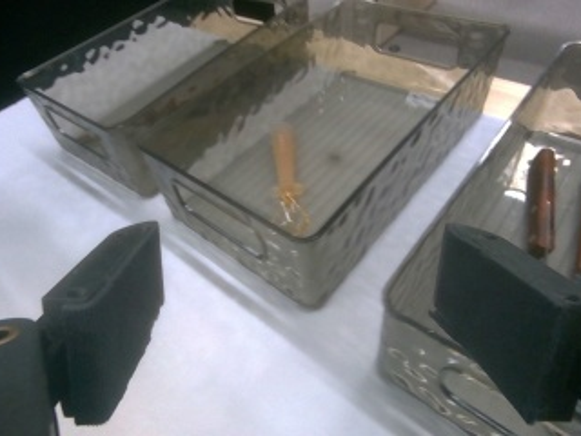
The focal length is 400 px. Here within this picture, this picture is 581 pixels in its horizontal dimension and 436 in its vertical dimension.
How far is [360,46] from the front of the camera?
409 millimetres

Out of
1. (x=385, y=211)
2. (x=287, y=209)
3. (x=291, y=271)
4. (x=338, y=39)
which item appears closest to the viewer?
(x=291, y=271)

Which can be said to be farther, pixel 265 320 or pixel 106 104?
pixel 106 104

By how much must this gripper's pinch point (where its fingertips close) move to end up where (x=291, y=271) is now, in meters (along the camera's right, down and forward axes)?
(-0.001, 0.024, 0.117)

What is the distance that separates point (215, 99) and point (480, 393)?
0.838 ft

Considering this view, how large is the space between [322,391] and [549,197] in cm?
20.0

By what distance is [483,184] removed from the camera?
0.26 meters

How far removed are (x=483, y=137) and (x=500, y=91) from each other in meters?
0.07

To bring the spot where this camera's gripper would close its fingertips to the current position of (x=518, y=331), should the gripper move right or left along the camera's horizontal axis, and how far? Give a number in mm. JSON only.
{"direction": "right", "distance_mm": 41}

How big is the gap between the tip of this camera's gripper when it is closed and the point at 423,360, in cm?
10.5

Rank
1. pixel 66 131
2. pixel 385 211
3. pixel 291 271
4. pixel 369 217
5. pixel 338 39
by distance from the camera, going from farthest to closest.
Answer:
pixel 338 39 → pixel 66 131 → pixel 385 211 → pixel 369 217 → pixel 291 271

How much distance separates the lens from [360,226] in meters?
0.24

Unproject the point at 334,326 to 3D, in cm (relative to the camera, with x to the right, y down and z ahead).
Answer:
(2.7, 6.7, 24.9)

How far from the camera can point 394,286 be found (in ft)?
0.59

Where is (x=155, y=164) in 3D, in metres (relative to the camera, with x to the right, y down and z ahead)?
(-0.091, -0.036, 0.260)

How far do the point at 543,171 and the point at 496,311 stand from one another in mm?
257

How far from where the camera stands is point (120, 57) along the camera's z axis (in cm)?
41.7

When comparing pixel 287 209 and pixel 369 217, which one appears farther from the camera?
pixel 287 209

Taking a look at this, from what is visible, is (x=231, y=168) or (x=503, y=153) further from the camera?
(x=231, y=168)

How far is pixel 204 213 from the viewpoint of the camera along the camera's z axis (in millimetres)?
269

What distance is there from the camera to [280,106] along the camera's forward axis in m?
0.38

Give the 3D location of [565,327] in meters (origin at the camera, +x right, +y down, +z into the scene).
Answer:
(0.045, 0.018, 0.067)

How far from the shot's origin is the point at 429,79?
0.39 meters

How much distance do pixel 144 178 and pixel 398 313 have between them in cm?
23.9

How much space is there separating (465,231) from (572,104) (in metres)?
0.30

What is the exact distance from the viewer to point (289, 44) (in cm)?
35.0

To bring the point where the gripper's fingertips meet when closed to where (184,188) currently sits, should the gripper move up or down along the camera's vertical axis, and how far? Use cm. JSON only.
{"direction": "up", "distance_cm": 2.6}
